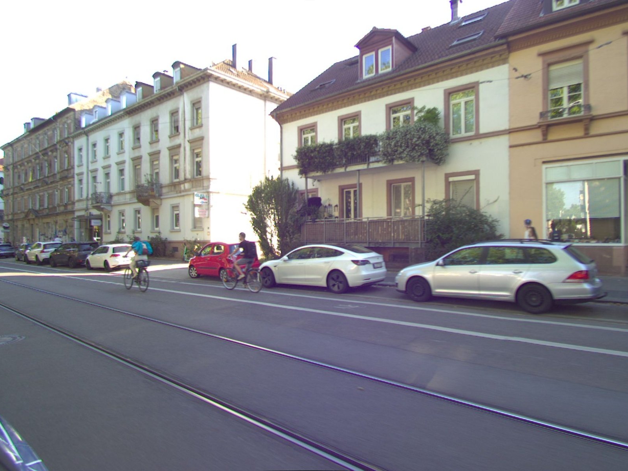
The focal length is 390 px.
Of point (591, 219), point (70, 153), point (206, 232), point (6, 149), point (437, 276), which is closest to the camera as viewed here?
point (437, 276)

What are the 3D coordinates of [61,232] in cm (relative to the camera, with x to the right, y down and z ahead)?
(-2784, -35, 4312)

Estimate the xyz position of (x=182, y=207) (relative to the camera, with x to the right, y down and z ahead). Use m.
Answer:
(-9.44, -2.00, 28.17)

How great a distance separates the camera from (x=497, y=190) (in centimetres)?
1460

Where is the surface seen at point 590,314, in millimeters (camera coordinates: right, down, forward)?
(5516, 1526, 7829)

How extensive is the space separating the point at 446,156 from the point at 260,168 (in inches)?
650

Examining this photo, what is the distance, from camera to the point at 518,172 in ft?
46.4

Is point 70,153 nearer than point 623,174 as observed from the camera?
No

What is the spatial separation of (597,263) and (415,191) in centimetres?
904

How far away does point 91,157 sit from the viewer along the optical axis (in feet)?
126

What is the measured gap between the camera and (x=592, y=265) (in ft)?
25.1

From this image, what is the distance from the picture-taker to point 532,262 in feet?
26.7

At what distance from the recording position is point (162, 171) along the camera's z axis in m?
29.9

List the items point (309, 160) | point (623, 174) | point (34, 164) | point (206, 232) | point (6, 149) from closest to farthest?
point (623, 174)
point (309, 160)
point (206, 232)
point (34, 164)
point (6, 149)

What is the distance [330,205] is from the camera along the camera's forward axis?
19.5m

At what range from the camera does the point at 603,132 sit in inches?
493

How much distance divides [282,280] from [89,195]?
112ft

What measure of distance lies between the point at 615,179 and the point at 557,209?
181cm

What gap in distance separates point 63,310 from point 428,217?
12961mm

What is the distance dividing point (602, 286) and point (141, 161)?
105 ft

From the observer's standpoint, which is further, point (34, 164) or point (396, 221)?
point (34, 164)

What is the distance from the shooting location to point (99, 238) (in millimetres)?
39938
